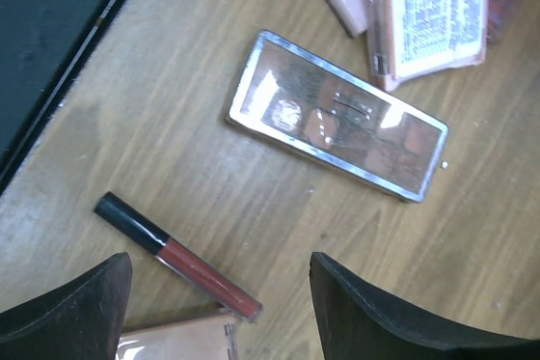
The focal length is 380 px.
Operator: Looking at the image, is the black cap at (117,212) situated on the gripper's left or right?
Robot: left
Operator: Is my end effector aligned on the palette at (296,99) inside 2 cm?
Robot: no
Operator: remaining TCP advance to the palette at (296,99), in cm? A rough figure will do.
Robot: 10 cm
